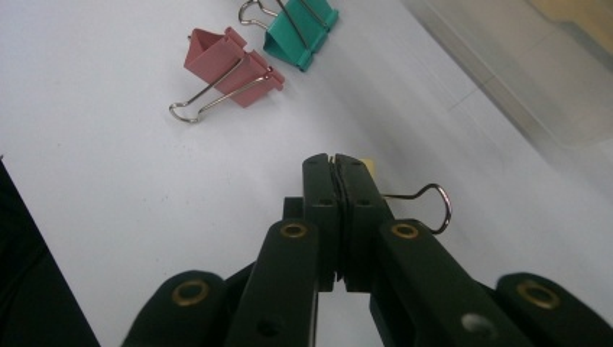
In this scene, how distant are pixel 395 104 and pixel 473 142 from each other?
0.150ft

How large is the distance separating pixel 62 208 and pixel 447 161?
20.1 centimetres

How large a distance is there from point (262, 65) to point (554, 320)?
0.449 feet

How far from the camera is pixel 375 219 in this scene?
0.264 feet

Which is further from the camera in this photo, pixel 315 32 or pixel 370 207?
pixel 315 32

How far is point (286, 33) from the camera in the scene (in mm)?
163

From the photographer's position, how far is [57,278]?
0.219 m

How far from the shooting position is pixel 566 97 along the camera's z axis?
0.171 meters

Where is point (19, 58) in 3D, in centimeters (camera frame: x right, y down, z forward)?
(-16.5, -6.6, 18.0)

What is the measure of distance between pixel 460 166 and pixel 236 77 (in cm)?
12.2

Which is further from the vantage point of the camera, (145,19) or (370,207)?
(145,19)

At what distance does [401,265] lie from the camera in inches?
2.46

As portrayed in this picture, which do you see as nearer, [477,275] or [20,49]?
[477,275]

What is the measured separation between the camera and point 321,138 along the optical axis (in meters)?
0.168

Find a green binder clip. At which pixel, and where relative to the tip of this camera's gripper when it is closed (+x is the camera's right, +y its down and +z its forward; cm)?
(302, 22), offset (-1.0, -8.8, 5.6)

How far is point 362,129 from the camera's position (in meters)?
0.169

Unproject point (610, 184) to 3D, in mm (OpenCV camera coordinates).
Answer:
(156, 6, 160)

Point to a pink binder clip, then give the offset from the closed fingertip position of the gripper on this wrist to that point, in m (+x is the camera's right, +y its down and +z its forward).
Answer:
(233,68), offset (-0.042, -0.054, 0.030)

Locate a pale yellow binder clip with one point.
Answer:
[369, 165]

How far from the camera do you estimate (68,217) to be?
0.523ft
